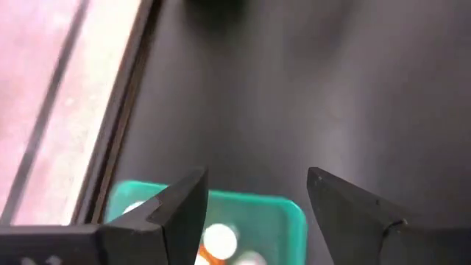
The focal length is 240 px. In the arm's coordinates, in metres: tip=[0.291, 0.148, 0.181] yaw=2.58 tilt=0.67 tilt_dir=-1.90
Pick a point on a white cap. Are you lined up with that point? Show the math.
White cap: pixel (219, 236)
Spot straight below the gripper: (274, 195)
Offset right in the picture ~ -0.048 m
Offset up in the picture ~ -0.038 m
Picture right, in the arm's axes = (cos(yaw), sin(yaw)) = (cos(2.58), sin(2.58)) = (-0.846, 0.533)
Picture up, in the arm's axes = (-sin(yaw), cos(yaw)) = (-0.533, -0.846)
Move = offset right * picture right + offset up * picture up = -0.048 * (-0.846, 0.533) + (-0.038) * (-0.533, -0.846) = (0.061, 0.007) m
New position = tip + move = (0.291, 0.148) + (0.061, 0.007) = (0.352, 0.155) m
Length of the move = sqrt(0.061**2 + 0.007**2) = 0.061 m
Lined up (within 0.02 m)? 0.061 >= 0.02, so no
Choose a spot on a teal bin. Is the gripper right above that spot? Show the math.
Teal bin: pixel (267, 218)
Spot straight below the gripper: (274, 195)
Offset right in the picture ~ -0.009 m
Offset up in the picture ~ -0.025 m
Picture right, in the arm's axes = (cos(yaw), sin(yaw)) = (cos(2.58), sin(2.58)) = (-0.846, 0.533)
Picture up, in the arm's axes = (-sin(yaw), cos(yaw)) = (-0.533, -0.846)
Move = offset right * picture right + offset up * picture up = -0.009 * (-0.846, 0.533) + (-0.025) * (-0.533, -0.846) = (0.021, 0.016) m
New position = tip + move = (0.291, 0.148) + (0.021, 0.016) = (0.312, 0.164) m
Length of the move = sqrt(0.021**2 + 0.016**2) = 0.026 m
Lined up (within 0.02 m)? 0.026 >= 0.02, so no
